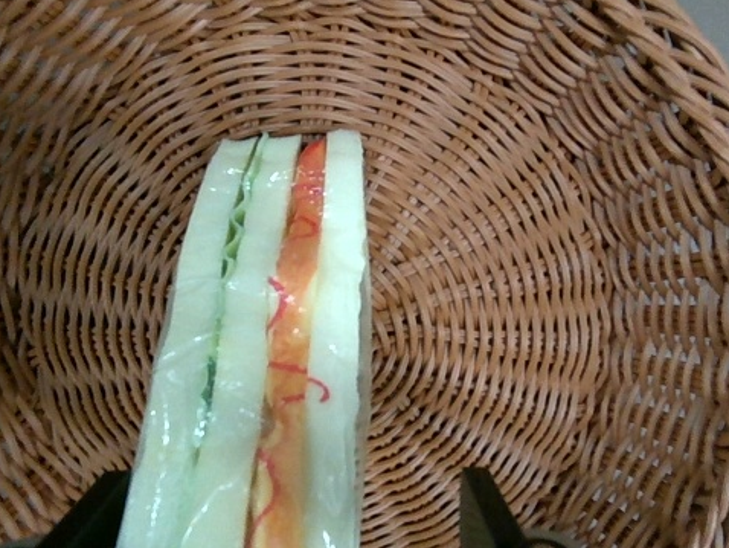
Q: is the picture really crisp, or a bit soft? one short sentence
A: it's a bit soft and grainy, but you can still make things out.
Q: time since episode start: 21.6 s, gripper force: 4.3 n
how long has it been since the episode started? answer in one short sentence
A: it's been 21.6 s since the episode started.
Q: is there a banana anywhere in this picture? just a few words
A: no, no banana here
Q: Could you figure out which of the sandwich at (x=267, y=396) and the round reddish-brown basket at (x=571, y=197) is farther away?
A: the round reddish-brown basket
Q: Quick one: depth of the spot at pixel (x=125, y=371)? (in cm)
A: approx. 22.0 centimeters
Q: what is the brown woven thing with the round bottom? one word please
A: basket
